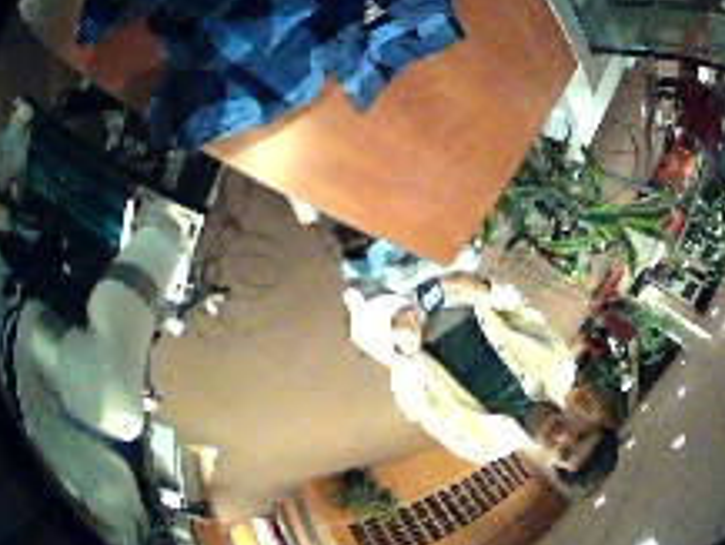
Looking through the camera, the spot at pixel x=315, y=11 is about 20.4 centimeters away.
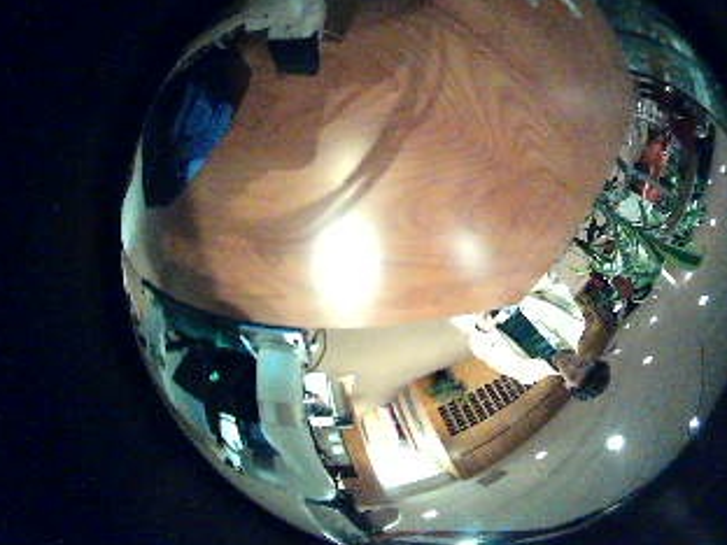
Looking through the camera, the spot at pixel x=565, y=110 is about 3.9 centimeters away.
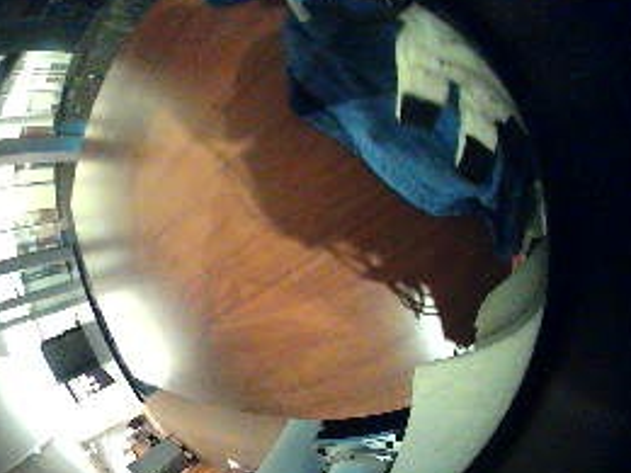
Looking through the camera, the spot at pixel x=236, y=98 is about 9.9 centimeters away.
